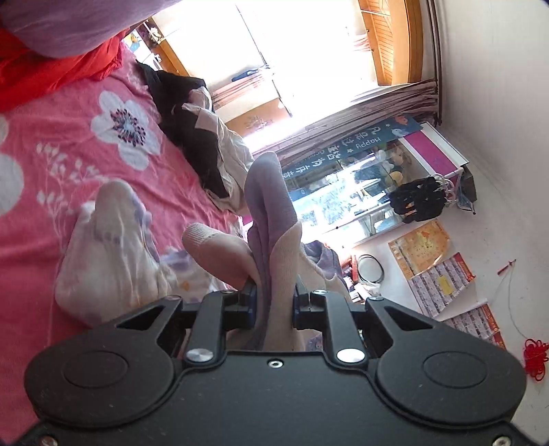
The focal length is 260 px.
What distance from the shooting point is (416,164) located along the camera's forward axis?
69.43 inches

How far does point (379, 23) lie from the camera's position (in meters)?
2.228

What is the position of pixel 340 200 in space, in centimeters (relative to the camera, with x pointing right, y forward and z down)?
(49.0, 188.8, -15.5)

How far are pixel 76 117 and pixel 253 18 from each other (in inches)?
115.46

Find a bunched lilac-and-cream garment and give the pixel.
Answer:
(271, 220)

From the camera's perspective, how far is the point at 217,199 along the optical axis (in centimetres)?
81.8

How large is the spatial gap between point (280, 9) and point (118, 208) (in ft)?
10.383

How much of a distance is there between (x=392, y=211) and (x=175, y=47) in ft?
9.404

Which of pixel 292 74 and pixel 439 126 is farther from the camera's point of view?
pixel 292 74

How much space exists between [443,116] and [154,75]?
2.660 m

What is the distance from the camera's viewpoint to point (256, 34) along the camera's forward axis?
2.447 meters

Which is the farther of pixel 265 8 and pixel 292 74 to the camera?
pixel 292 74

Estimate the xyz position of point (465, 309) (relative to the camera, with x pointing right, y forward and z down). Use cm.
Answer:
(130.8, 132.5, 60.8)

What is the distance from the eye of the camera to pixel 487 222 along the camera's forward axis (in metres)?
1.557

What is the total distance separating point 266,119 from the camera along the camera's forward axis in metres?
2.962

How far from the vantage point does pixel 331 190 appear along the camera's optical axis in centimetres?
197.4

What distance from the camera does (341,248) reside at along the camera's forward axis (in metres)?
1.779

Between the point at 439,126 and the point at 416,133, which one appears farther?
the point at 439,126

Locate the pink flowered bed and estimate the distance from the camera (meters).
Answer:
[69,172], 0.278 meters
